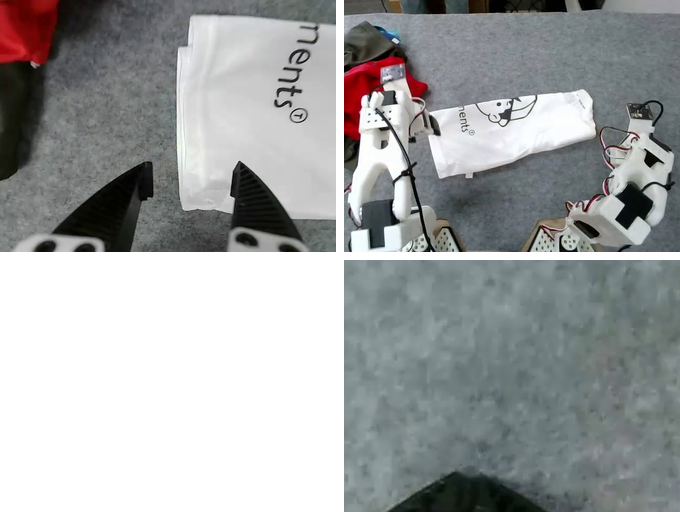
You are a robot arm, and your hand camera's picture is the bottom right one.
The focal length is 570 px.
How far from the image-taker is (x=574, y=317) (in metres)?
0.11

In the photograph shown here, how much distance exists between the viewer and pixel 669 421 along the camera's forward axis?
0.12m

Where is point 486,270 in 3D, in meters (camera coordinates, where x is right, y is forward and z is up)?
(-0.005, 0.106, 0.021)

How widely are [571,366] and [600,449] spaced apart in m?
0.02

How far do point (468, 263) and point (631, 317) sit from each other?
3.2 cm

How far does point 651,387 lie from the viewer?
0.374 ft

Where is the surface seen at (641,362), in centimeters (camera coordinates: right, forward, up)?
(2.5, 11.3, 0.5)

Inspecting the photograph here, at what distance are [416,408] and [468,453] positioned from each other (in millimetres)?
14

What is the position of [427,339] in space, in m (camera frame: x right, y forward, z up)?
(-0.016, 0.108, 0.009)

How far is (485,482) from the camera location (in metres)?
0.12

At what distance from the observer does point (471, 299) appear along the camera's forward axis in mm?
107

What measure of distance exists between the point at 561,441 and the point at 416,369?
3.3 centimetres

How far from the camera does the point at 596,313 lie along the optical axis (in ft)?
0.36

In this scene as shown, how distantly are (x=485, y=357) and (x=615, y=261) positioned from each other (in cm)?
3.0

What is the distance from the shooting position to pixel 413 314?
0.11 m

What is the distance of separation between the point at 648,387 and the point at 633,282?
2.1 cm

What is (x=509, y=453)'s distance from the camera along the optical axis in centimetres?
11.6

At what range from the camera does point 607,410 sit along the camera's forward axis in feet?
0.38
